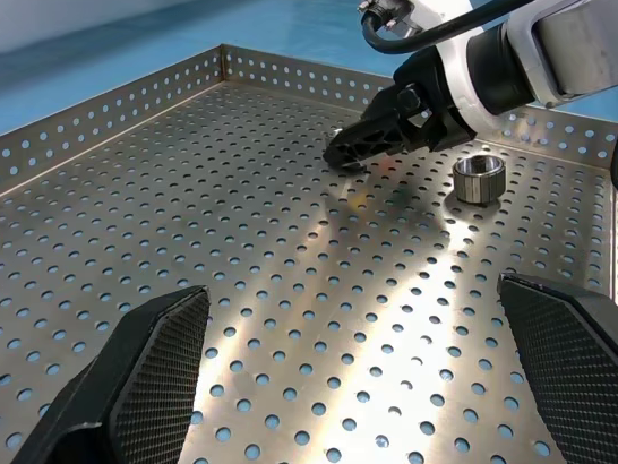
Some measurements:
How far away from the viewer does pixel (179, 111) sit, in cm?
42.6 cm
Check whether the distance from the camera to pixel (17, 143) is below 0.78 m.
yep
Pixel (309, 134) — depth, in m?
0.393 m
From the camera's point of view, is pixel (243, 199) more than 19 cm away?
yep
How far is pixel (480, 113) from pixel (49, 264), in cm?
27.2 cm
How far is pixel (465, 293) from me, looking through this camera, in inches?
9.9 in
